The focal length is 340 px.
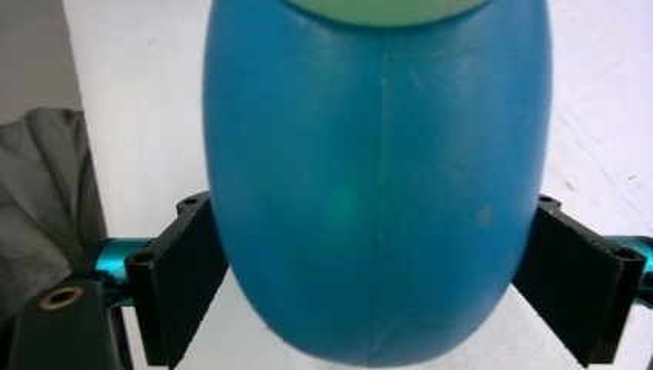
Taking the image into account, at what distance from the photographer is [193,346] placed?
7.26 inches

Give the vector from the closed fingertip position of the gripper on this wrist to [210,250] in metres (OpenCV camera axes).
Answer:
(-0.039, 0.011, -0.026)

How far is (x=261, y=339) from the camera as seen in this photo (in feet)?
0.604

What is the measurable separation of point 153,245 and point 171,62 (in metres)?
0.227

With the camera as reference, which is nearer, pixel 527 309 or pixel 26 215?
pixel 527 309

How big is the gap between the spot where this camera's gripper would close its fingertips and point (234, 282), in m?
0.115

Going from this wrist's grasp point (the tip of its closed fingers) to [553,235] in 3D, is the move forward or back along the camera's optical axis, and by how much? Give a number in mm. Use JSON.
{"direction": "back", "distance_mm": 34}

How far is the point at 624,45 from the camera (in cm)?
24.6

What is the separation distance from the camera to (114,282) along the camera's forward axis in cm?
6.7

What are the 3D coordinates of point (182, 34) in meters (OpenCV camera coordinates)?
(-0.113, -0.118, 0.263)

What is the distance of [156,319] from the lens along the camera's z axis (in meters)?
0.065

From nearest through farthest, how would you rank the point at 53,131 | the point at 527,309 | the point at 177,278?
1. the point at 177,278
2. the point at 527,309
3. the point at 53,131

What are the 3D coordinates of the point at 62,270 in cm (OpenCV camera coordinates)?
(-18.1, 5.9, 22.8)

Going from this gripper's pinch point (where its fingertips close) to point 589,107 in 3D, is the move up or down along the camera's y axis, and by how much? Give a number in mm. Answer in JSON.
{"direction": "up", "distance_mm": 60}

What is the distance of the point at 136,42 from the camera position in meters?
0.263

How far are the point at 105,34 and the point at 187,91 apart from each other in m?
0.095

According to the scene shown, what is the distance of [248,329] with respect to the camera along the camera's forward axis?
18.6 cm

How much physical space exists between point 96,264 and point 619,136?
290mm

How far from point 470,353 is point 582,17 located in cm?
26.2

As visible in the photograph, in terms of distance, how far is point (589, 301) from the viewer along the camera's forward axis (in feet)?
0.225

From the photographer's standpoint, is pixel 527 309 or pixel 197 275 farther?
pixel 527 309

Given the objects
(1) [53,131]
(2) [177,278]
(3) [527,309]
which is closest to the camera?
(2) [177,278]

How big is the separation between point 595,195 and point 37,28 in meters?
1.548

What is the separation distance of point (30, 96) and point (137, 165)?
3.745 feet

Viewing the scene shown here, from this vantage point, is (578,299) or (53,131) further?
(53,131)

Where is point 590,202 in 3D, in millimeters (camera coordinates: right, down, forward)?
(163, 11, 205)

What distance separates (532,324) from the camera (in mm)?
183
